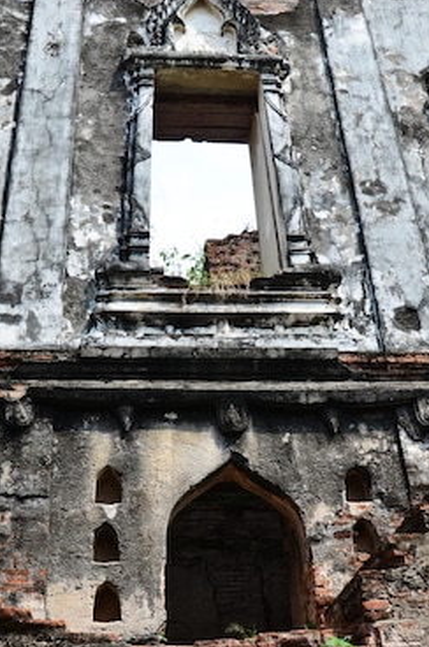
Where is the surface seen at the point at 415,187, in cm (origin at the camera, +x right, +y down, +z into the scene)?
(170, -115, 821)

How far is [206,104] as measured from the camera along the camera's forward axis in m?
9.09

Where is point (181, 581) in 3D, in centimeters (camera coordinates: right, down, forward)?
(-32, 251, 933)

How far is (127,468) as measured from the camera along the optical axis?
6.28m

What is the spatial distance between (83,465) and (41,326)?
121 cm

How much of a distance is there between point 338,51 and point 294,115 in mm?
934

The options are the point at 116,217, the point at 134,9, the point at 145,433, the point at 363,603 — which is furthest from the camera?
the point at 134,9

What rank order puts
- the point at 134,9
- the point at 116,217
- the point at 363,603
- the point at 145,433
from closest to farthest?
the point at 363,603
the point at 145,433
the point at 116,217
the point at 134,9

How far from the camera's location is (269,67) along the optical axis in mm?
8754

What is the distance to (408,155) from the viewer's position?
8420mm

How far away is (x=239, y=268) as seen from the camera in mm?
12429

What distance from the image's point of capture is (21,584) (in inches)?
226

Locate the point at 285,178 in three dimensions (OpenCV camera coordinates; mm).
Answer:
(590, -1199, 8051)

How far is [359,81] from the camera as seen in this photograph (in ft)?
29.1

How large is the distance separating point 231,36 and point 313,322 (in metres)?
3.34

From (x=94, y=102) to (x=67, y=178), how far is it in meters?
0.96

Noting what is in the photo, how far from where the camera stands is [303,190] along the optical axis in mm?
8078

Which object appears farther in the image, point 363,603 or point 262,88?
point 262,88

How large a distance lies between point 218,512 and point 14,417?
142 inches

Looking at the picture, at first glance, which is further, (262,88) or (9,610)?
(262,88)

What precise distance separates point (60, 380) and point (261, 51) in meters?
3.93

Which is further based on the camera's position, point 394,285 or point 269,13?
point 269,13

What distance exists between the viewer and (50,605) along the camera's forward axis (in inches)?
225
